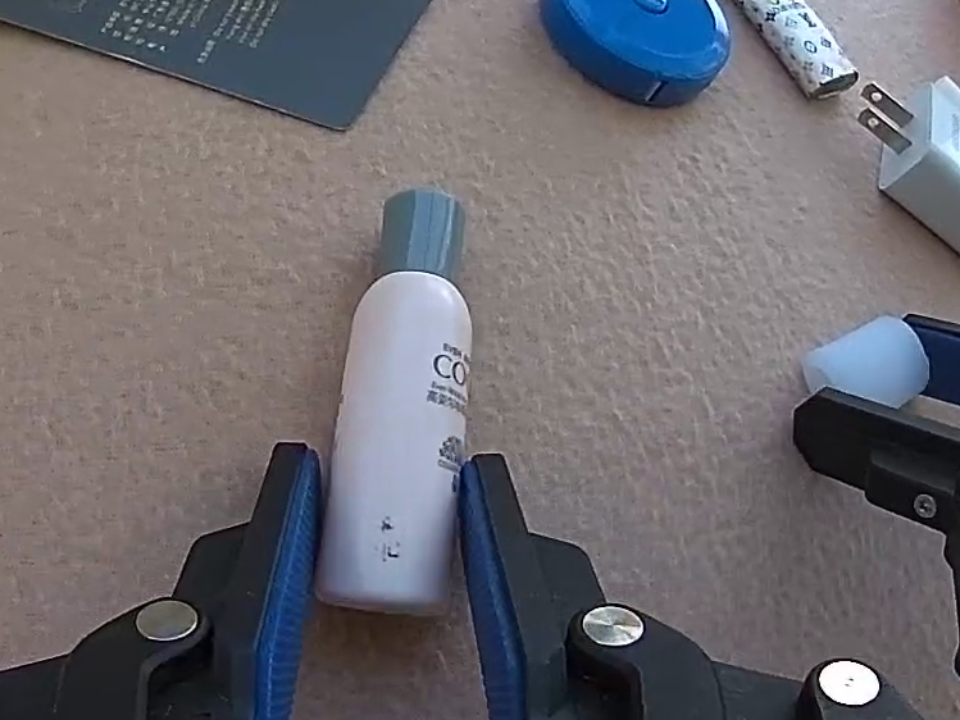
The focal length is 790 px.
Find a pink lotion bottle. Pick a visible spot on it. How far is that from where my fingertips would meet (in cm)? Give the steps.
Where the fingertips would meet: at (387, 469), depth ≈ 13.1 cm
Pink lotion bottle: at (405, 415), depth ≈ 12.0 cm
Ahead = object depth - fingertip depth = 12.0 - 13.1 = -1.1 cm
Right of the fingertips ≈ 0.3 cm
Down from the fingertips ≈ -1.1 cm
Distance = √(ahead² + right² + down²) = √((-1.1)² + 0.3² + (-1.1)²) = 1.6 cm
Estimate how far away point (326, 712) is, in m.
0.111
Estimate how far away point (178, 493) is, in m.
0.123
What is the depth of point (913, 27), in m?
0.240
